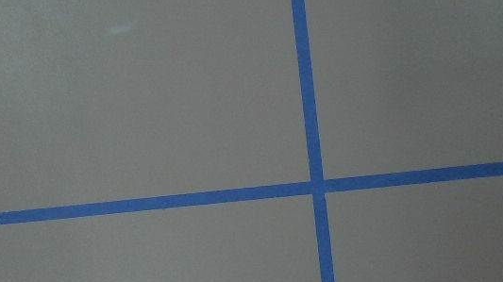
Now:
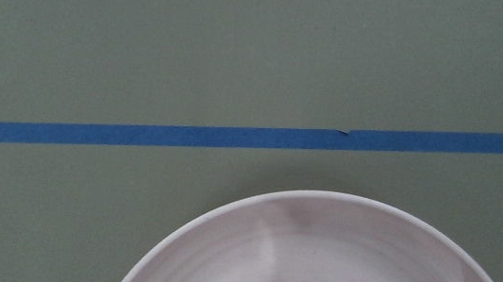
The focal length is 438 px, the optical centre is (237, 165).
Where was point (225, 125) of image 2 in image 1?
out of view
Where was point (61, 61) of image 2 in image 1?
[486, 122]
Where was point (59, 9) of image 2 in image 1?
[479, 87]
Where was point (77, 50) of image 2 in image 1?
[496, 113]
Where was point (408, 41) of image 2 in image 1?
out of view
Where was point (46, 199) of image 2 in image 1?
[488, 214]
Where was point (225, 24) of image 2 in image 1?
out of view
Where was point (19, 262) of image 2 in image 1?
[474, 257]
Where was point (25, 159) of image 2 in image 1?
[469, 190]
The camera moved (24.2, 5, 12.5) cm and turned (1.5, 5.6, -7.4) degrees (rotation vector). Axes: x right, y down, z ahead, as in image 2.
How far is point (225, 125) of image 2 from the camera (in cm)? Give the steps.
Match in image 1: out of view, so can't triangulate
Depth by eye: about 21.6 cm
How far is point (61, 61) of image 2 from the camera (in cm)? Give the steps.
Match in image 1: (486, 122)
Lens distortion: small
Without the rotation = (486, 122) rotated by (-1.5, -5.6, 7.4) degrees = (435, 163)
Shift in x = 435 - 61 = 374 px
Pixels from centre = 435 - 237 = 198 px
Depth = (focal length * move right - pixels from centre * move ahead) / shift = (438 * 24.2 - 198 * 12.5) / 374 = (10599.6 - 2475) / 374 = 8124.6 / 374 = 21.7 cm
